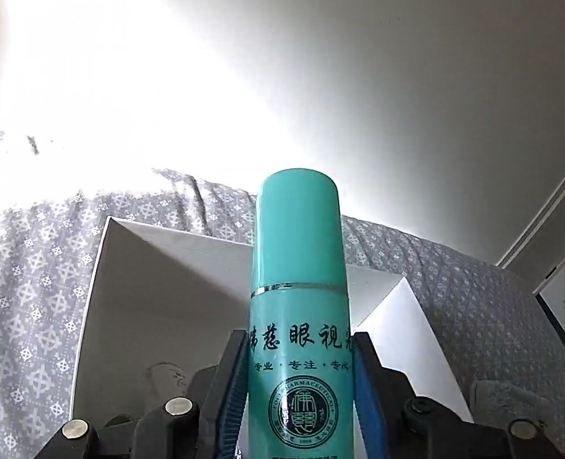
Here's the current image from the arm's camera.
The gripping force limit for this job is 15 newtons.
Query: Compute the depth of the open white box at pixel 117,304 in camera coordinates. (Unit: inches) Answer in a sentence.
Result: The open white box at pixel 117,304 sits about 11.9 inches away.
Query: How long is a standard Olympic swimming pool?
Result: A standard Olympic swimming pool is 50 metres long.
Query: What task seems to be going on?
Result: Moving a bottle into or out of a box.
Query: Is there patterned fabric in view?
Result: Yes, there is patterned grey fabric in the background.
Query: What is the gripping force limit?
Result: The gripping force limit is 15 newtons.
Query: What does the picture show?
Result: A black gripper holds a teal bottle with Chinese writing in front of an open white box on patterned grey fabric.
